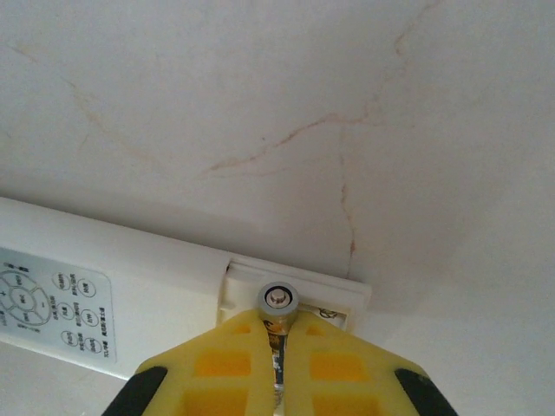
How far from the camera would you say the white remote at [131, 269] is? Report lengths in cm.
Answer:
9.2
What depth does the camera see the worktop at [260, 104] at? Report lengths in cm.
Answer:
8.3
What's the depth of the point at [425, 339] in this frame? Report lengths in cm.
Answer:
9.8
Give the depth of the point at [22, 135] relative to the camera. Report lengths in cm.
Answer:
10.3
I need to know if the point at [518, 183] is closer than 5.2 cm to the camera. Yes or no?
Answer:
No.
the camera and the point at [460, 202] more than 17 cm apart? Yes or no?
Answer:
No.
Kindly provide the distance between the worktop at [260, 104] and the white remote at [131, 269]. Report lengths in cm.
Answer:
5.6
